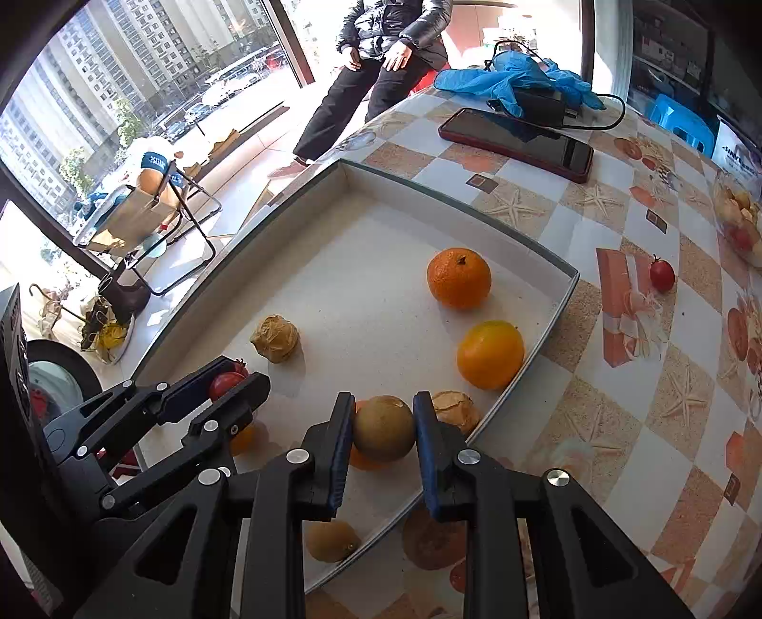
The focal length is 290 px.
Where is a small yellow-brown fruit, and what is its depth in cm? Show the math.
Position in the image: (274, 338)
Endpoints: (263, 356), (287, 320)
Apparent size = √((287 − 263)² + (356 − 320)²) = 43 px
Physical size ≈ 2.7 cm
Distance from the camera = focal length × physical size ÷ apparent size = 290 × 2.7 ÷ 43 = 18.2 cm
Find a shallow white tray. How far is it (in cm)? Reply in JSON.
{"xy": [337, 258], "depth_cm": 21.5}
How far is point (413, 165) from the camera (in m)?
0.250
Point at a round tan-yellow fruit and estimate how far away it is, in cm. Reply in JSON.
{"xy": [385, 426], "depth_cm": 10.3}
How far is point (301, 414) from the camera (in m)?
0.169
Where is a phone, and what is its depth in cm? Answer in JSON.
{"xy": [509, 136], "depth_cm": 23.5}
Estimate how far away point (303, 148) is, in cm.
111.6
